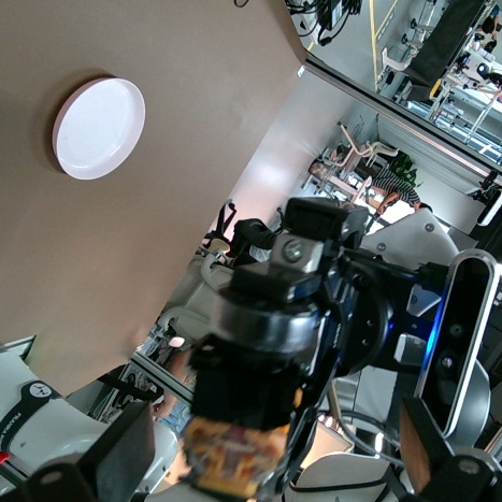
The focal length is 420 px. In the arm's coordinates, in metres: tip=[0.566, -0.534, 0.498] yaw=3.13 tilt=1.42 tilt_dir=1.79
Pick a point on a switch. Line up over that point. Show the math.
Switch: at (233, 454)
Going straight down, the gripper lands: left of the image
Gap right in the image ≈ -0.041 m (measured parallel to the ground, though from here the point appears right of the landing spot)
Gap up in the image ≈ -0.053 m
Image right, in the arm's axes = (cos(yaw), sin(yaw)) = (cos(3.13), sin(3.13)) = (-1.000, 0.012)
Image up, in the arm's axes = (-sin(yaw), cos(yaw)) = (-0.012, -1.000)
Move = gap right · image right + gap up · image up = -0.041 · (-1.000, 0.012) + (-0.053) · (-0.012, -1.000) = (0.042, 0.053) m
Goal = tip + move = (0.566, -0.534) + (0.042, 0.053) = (0.608, -0.481) m
Length of the move = √(0.042² + 0.053²) = 0.068 m
Lined up to begin with (within 0.02 m)? 0.068 ≥ 0.02, so no
